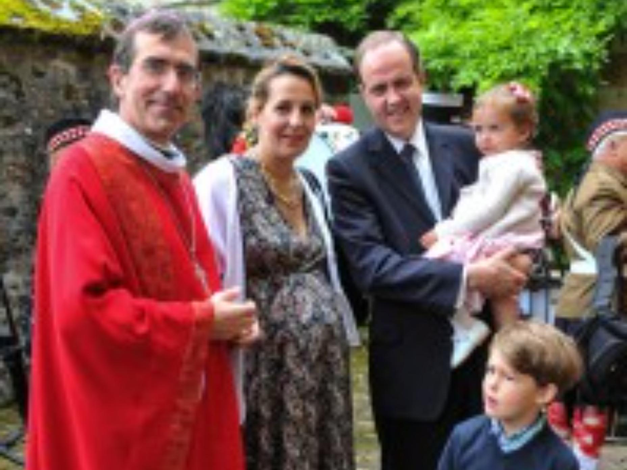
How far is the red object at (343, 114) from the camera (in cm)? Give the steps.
Endpoints: (333, 120), (354, 120)
Actual size ~ 14.4 cm
Apparent size = 354 - 333 = 21 px
Focal length ~ 1040 px
Distance from the camera = focal length * actual size / apparent size = 1040 * 14.4 / 21 = 713.1 cm
